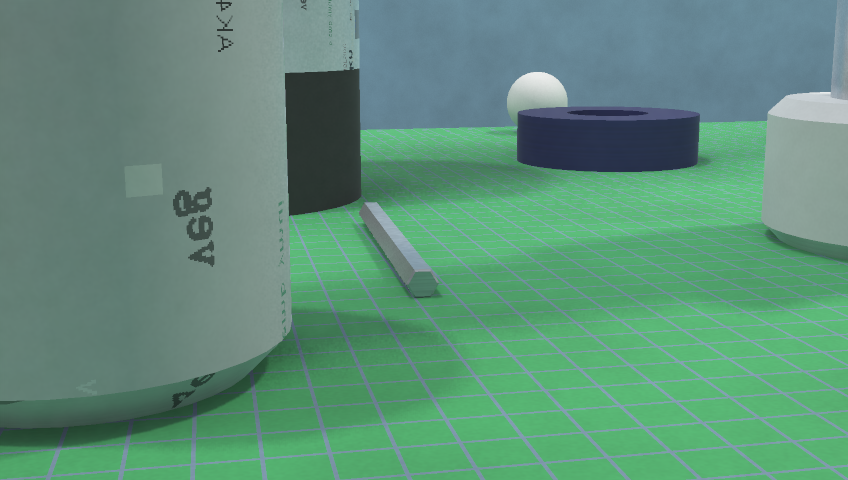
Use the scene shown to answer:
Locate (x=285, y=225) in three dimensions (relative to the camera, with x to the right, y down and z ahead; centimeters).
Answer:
(-2.1, -0.2, 15.7)

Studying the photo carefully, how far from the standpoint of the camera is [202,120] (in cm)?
13.5

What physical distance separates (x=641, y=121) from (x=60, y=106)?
28.6 centimetres

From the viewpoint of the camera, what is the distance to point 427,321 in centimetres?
18.8

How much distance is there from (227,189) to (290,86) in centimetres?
15.5

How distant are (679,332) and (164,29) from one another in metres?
0.10

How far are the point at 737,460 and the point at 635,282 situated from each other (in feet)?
0.30

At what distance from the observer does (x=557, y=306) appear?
0.650 ft

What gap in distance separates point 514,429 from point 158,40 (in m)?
0.07

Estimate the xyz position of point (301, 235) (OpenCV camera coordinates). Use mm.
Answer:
(-31, -1, 268)

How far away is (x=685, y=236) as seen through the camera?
0.27 metres

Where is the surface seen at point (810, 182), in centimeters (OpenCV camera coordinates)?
(8.8, -1.3, 23.8)

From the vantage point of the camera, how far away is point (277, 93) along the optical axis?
0.15m

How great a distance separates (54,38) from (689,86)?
33.76 inches

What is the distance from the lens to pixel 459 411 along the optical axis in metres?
0.14

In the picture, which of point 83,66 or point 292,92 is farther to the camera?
point 292,92

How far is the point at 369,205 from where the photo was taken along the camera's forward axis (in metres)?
0.28

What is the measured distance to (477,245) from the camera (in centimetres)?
25.5

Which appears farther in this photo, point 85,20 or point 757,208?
point 757,208

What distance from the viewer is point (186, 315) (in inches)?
5.40
